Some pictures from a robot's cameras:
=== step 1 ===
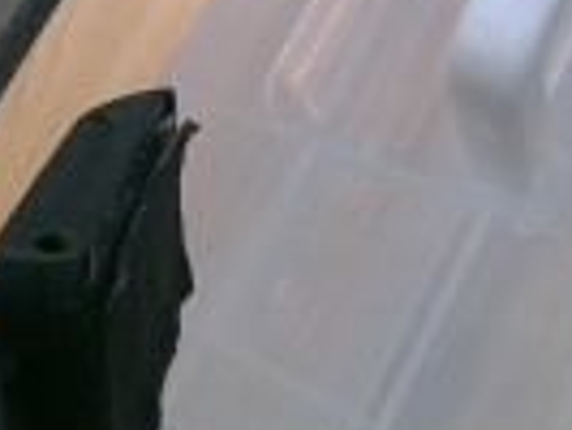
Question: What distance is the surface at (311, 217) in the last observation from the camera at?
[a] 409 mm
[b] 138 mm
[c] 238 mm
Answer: a

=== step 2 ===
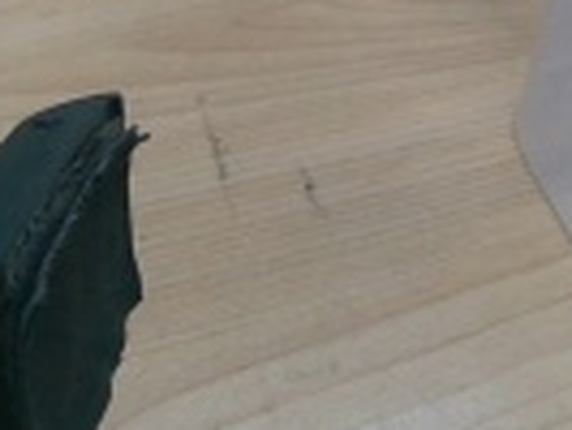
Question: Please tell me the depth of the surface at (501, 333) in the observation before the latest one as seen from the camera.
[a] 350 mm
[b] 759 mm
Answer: a

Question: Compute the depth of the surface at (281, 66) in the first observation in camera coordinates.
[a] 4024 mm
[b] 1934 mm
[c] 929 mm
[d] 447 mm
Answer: d

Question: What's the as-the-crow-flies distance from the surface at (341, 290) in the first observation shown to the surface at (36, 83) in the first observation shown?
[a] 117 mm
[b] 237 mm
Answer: b

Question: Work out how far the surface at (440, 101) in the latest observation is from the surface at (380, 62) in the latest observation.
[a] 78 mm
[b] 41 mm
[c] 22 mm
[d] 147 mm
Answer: c

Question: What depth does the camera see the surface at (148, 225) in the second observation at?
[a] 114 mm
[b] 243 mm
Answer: b

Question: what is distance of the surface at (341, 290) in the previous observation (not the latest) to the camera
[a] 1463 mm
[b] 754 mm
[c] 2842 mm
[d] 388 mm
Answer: d

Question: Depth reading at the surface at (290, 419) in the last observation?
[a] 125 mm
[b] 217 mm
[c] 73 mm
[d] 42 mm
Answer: b

